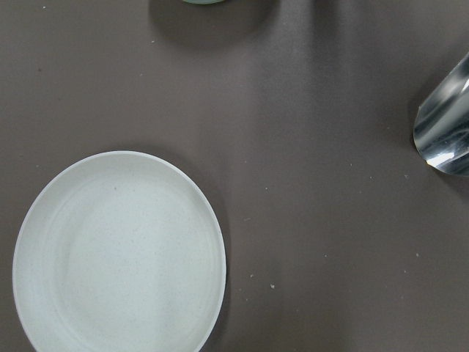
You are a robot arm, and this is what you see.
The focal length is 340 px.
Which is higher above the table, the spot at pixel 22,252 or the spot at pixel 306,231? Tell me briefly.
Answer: The spot at pixel 22,252 is higher.
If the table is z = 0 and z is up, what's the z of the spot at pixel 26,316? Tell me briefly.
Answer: It's 2.4 centimeters up.
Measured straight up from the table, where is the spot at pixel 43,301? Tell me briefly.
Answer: It's 1.5 centimeters up.
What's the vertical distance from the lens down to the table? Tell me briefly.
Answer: The camera is at 29.9 centimeters.
